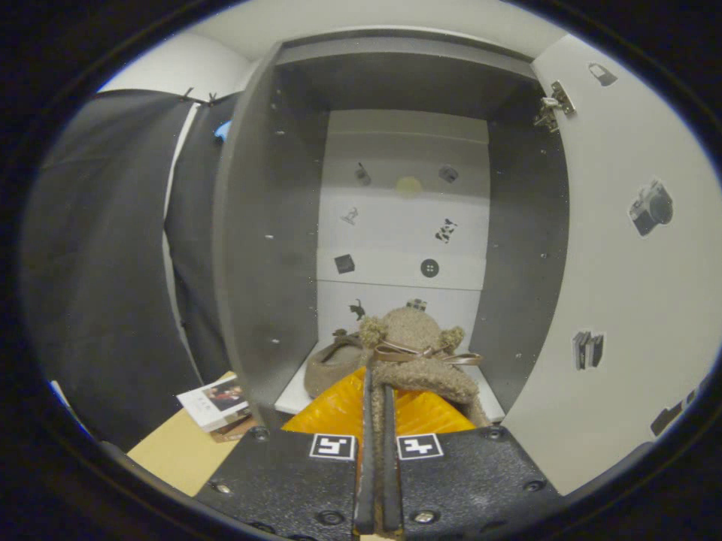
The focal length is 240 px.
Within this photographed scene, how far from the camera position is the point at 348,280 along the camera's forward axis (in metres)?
0.49

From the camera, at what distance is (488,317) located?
0.40 metres

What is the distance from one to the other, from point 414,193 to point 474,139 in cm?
20.9

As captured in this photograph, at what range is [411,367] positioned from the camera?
12.0cm

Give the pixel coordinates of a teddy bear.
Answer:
(420, 353)

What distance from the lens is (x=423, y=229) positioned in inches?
17.88

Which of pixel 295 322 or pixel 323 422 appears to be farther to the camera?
pixel 295 322

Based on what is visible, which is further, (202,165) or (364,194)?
(202,165)

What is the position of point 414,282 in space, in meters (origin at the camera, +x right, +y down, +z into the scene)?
(0.105, 0.026, 0.471)

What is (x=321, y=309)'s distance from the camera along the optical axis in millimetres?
511

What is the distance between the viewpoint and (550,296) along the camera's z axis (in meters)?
0.21

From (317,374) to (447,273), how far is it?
12.66 inches

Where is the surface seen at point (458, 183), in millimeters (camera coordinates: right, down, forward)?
(193, -201, 428)

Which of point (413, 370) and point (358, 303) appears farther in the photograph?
point (358, 303)

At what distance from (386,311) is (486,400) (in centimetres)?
28.3

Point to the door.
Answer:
(637, 263)

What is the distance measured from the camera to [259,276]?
275 mm

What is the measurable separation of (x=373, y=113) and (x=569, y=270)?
506 millimetres

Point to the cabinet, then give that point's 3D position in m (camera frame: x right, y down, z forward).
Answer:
[261,248], at (-0.121, -0.031, 0.275)

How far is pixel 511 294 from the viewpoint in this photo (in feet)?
1.07
